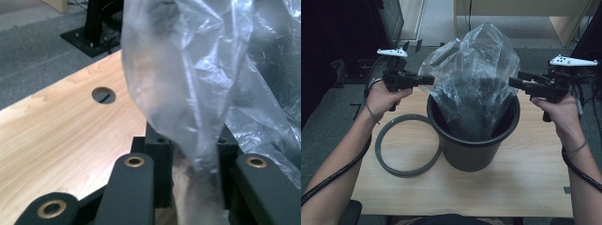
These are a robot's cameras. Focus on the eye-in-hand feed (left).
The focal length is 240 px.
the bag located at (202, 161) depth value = 80 mm
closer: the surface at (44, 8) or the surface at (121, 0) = the surface at (121, 0)
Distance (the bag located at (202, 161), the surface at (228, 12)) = 52 mm
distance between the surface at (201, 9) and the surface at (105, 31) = 1844 mm
